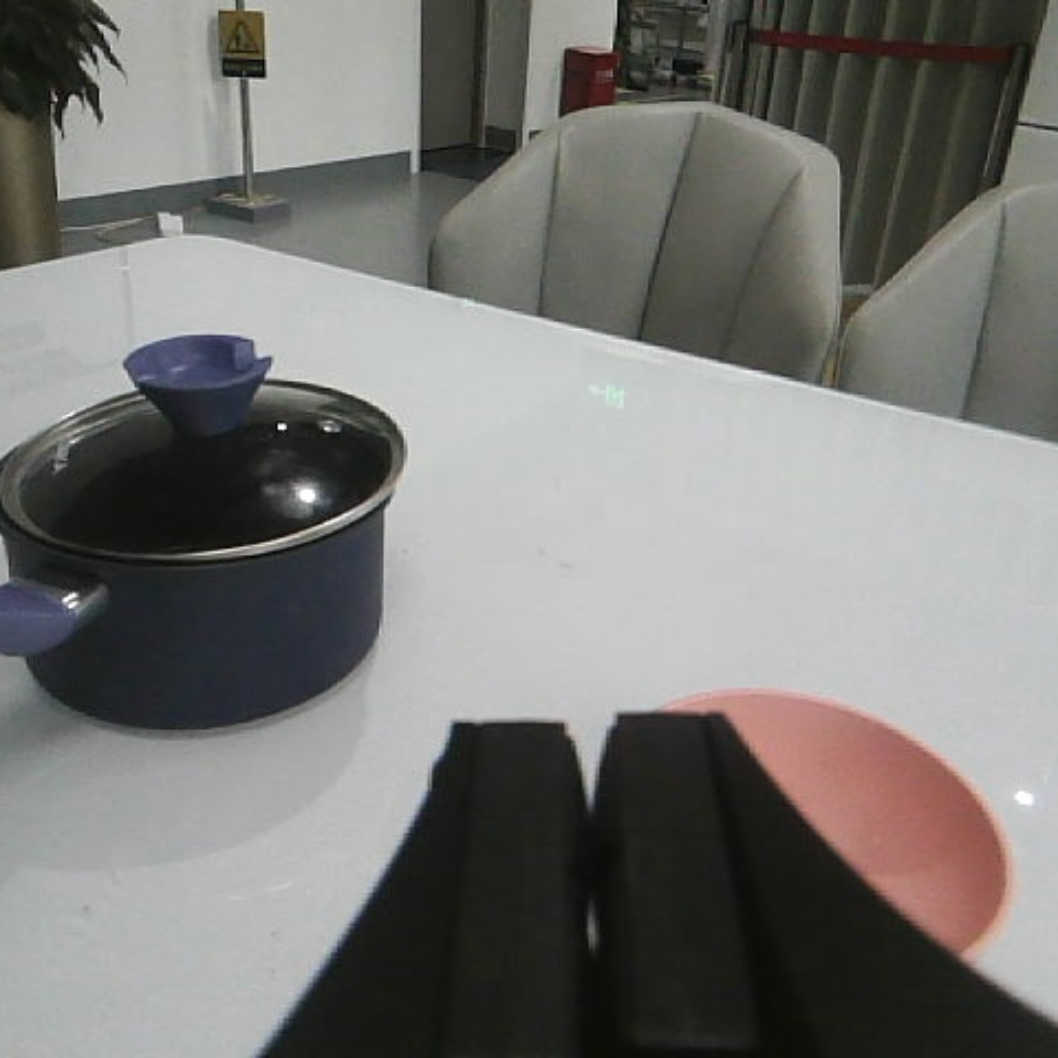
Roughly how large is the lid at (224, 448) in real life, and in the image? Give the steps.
Physical size ≈ 16.4 cm
Opposite edges: (16, 448), (402, 448)
Size in pixels = 402 − 16 = 386 px
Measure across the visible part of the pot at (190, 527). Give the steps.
Physical size ≈ 16.2 cm
Opposite edges: (103, 720), (172, 341)
Size in pixels = √((172 − 103)² + (720 − 341)²) = 385 px
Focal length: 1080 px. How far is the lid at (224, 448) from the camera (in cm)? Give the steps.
Distance = focal length × physical size / size in pixels = 1080 × 16.4 / 386 = 45.9 cm
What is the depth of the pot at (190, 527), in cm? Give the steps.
Distance = focal length × physical size / size in pixels = 1080 × 16.2 / 385 = 45.4 cm
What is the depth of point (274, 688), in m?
0.46
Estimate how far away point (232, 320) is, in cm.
94.2
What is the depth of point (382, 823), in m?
0.42
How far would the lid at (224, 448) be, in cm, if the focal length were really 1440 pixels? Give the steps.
Distance = focal length × physical size / size in pixels = 1440 × 16.4 / 386 = 61.2 cm
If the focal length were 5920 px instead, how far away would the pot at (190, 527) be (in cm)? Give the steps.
Distance = focal length × physical size / size in pixels = 5920 × 16.2 / 385 = 249.1 cm
